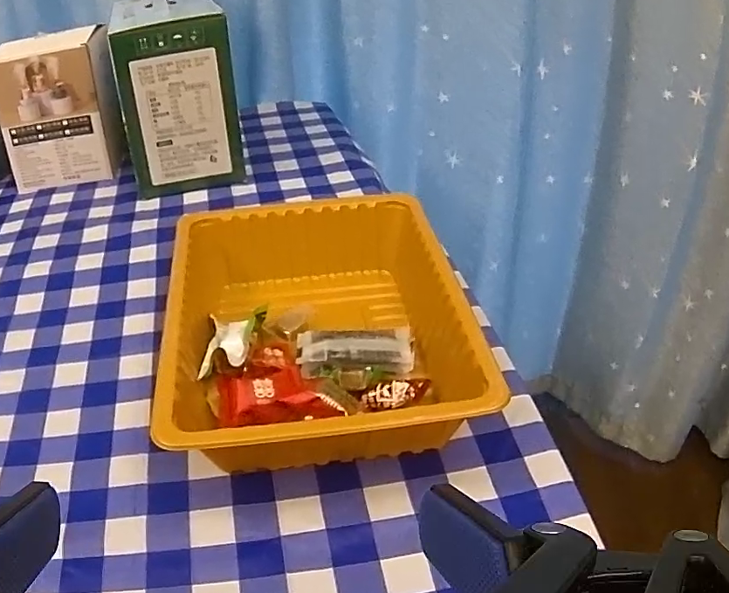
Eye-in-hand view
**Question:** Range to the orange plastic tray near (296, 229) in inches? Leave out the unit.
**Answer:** 22.6

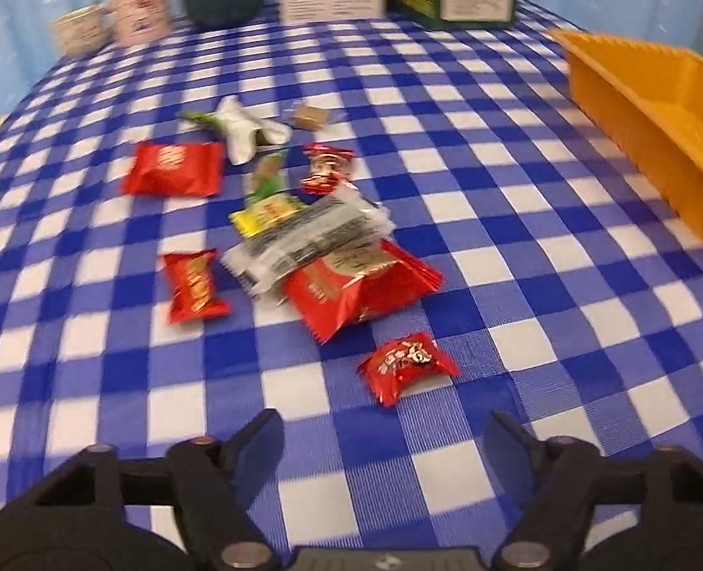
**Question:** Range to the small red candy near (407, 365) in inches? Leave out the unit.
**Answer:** 7.8

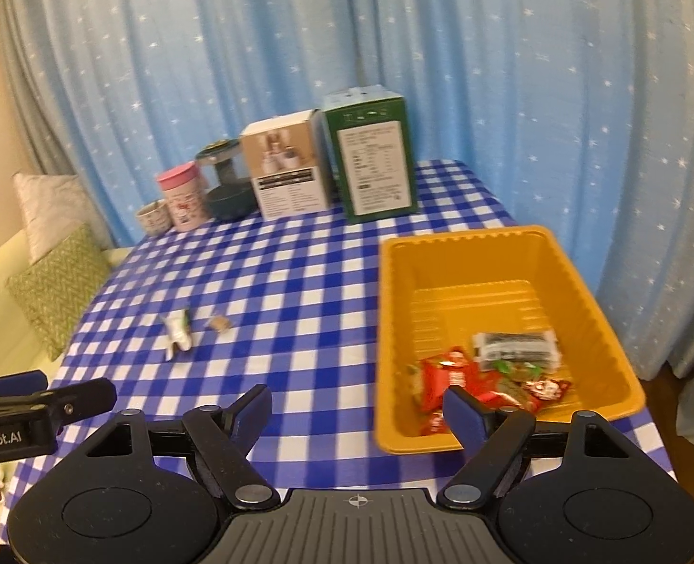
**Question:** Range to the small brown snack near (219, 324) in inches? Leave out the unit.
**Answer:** 18.0

